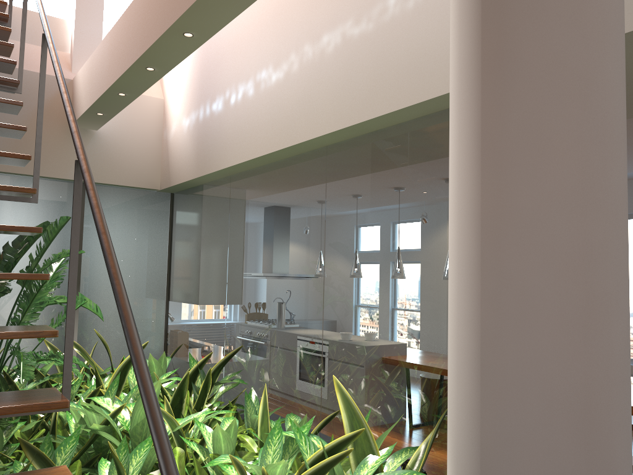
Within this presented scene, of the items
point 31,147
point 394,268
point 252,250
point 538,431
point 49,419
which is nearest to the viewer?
point 538,431

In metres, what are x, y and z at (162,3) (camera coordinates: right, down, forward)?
(-0.77, -1.17, 2.74)

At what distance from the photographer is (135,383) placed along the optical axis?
139 inches

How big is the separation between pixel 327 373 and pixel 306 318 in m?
0.35

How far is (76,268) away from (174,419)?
1280mm

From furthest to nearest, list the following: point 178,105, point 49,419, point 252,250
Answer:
point 178,105 > point 252,250 > point 49,419

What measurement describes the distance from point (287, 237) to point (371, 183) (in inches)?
31.9

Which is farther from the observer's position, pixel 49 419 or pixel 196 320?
pixel 196 320

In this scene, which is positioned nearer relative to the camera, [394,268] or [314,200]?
[394,268]

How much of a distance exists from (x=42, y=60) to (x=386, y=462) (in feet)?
7.11

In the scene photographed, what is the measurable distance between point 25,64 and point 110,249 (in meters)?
3.82

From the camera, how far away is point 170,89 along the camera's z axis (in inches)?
189

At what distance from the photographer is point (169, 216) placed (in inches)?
197

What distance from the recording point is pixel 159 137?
16.0 feet

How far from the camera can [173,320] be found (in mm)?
4807

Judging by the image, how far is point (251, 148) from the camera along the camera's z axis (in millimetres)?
3492

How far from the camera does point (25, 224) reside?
4314 millimetres

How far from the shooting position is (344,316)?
9.37 ft

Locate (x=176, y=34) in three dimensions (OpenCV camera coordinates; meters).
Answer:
(-0.69, -1.00, 2.71)

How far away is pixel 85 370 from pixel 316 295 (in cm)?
230

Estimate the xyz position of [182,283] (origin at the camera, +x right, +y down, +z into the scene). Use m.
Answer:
(-1.15, 0.39, 4.70)

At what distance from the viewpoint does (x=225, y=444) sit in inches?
92.3

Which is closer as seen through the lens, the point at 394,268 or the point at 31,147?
the point at 394,268
